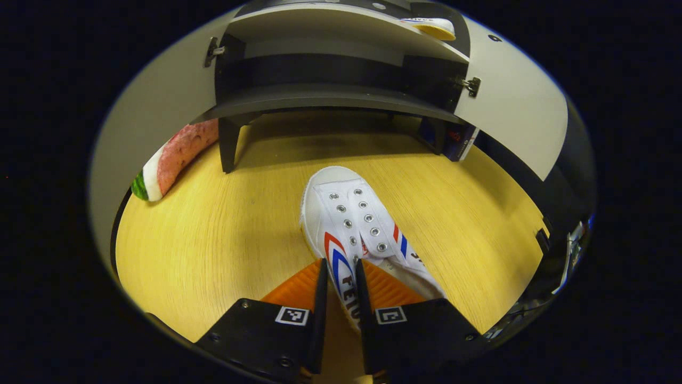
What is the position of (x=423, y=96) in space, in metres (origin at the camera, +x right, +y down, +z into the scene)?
(0.216, -0.287, 0.335)

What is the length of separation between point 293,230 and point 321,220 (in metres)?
0.041

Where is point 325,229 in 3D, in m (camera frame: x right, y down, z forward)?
(-0.013, 0.036, 0.148)

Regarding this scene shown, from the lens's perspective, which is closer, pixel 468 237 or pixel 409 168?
pixel 468 237

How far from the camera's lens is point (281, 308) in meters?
0.065

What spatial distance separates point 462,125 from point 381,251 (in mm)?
347

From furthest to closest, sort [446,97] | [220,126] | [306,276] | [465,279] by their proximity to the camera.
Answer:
[446,97] > [220,126] > [465,279] > [306,276]

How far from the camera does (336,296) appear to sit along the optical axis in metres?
0.124

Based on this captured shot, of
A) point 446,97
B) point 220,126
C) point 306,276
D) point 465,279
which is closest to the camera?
point 306,276

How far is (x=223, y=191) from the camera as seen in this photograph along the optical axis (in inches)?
7.79

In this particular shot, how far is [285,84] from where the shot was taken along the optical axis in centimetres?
32.3

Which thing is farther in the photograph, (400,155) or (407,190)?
(400,155)

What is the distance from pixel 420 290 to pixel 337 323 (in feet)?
0.255

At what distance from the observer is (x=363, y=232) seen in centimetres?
15.3

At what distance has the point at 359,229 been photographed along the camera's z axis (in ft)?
0.507

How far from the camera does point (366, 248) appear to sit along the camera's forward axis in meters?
0.143

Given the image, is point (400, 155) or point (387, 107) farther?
point (400, 155)

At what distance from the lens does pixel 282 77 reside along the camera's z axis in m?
0.324

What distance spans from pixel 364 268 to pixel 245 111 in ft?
0.713

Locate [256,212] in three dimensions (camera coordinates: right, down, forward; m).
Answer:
(-0.100, 0.024, 0.183)

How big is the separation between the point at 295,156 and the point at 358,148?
117 millimetres

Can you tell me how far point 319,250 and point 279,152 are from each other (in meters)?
0.212

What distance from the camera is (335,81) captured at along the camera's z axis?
1.240 ft
